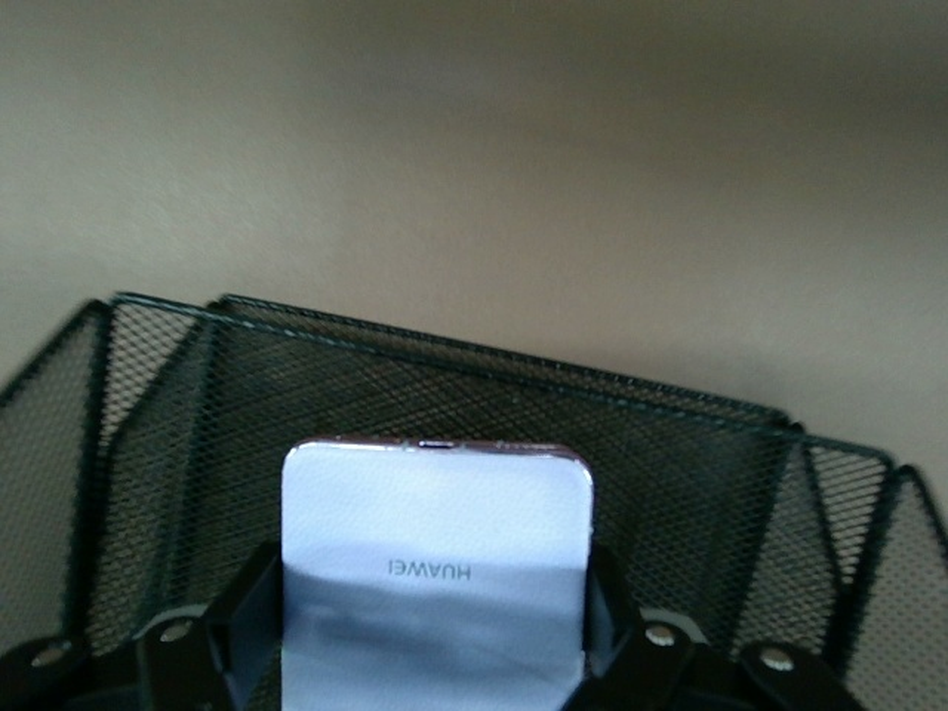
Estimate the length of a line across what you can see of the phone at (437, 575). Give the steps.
Real size ≈ 7.2 cm
Endpoints: (283, 575), (585, 575)
Apparent size = 585 − 283 = 302 px
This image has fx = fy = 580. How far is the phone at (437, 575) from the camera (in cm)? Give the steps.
Distance = focal length × real size ÷ apparent size = 580 × 7.2 ÷ 302 = 13.8 cm
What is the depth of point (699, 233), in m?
0.232
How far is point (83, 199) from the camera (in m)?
0.229
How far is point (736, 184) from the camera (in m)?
0.230
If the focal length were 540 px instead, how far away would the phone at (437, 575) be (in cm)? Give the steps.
Distance = focal length × real size ÷ apparent size = 540 × 7.2 ÷ 302 = 12.9 cm
